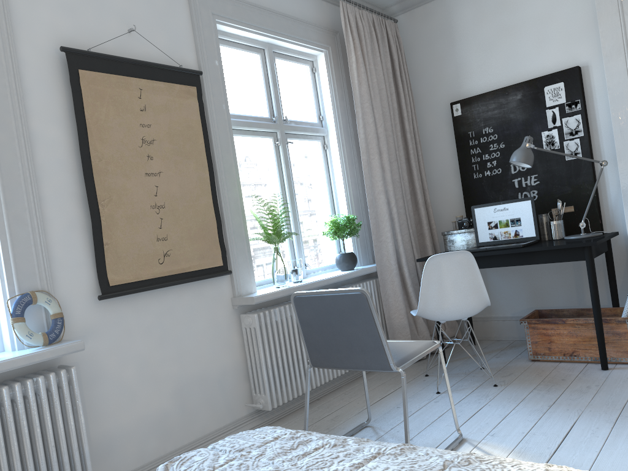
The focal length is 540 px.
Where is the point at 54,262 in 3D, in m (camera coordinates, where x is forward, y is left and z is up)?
(2.32, 1.11, -0.07)

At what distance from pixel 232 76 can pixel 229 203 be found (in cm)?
88

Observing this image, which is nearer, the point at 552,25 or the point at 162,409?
the point at 162,409

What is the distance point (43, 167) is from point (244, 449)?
1.71 m

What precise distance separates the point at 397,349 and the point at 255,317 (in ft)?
2.84

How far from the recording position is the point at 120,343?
8.25 ft

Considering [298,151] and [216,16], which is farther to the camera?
[298,151]

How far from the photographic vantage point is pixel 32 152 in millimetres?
2296

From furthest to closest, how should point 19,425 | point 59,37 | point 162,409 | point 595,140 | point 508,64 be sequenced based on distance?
point 508,64 > point 595,140 > point 162,409 > point 59,37 > point 19,425

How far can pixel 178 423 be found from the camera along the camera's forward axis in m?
2.71

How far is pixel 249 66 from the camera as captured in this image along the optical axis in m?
3.54

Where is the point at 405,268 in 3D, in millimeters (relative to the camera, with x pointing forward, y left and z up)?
(3971, -670, -171)

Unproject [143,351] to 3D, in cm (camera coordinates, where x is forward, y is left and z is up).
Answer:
(260, 82, -51)

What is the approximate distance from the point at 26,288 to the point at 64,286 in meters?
0.16

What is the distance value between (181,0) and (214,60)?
0.35m

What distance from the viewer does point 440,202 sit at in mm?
4508

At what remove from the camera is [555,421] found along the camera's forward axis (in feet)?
8.38

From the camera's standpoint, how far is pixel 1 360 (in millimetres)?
1959

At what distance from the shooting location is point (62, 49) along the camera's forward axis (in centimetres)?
239

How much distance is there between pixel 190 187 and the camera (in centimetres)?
287

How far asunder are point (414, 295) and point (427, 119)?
59.8 inches

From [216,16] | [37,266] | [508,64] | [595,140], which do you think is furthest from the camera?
[508,64]

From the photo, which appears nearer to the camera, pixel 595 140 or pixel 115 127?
pixel 115 127
